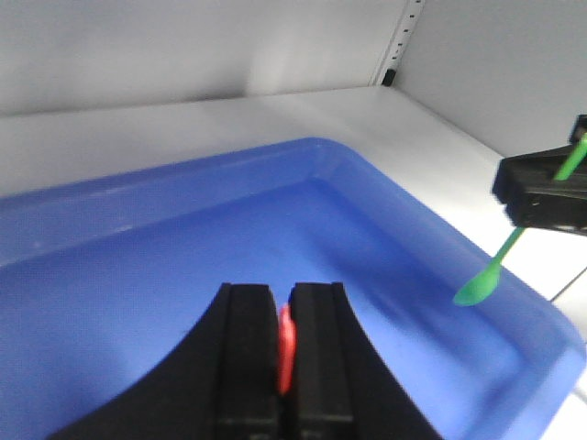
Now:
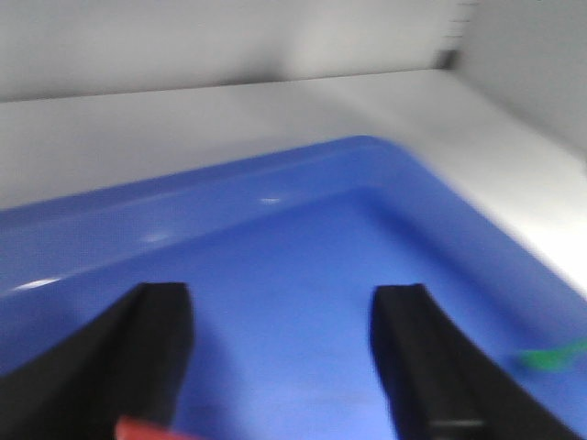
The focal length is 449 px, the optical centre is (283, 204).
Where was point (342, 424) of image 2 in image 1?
hidden
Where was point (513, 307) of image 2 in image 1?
[434, 266]
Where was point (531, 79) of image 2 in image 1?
[461, 92]
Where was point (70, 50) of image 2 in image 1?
[66, 71]
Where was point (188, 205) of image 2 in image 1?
[172, 191]
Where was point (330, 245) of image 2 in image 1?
[289, 223]
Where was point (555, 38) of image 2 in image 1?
[477, 57]
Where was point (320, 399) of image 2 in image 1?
hidden
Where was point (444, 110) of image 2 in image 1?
[388, 120]
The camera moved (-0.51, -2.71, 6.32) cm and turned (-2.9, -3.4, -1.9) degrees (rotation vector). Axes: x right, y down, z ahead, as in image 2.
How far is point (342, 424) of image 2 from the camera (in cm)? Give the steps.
Match in image 1: hidden, so can't triangulate
Depth ≈ 19.8 cm
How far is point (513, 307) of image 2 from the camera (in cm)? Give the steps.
Match in image 1: (434, 266)
Lens distortion: small
Without the rotation = (434, 266) rotated by (2.9, 3.4, 1.9) degrees = (461, 250)
Shift in y = 250 - 307 = -57 px
Pixels from centre = 250 - 204 = 46 px
Depth = (focal length * move down - pixels from centre * move ahead) / shift = (449 * (-2.71) - 46 * 6.32) / (-57) = (-1216.79 - 290.72) / (-57) = -1507.51 / (-57) = 26.4 cm
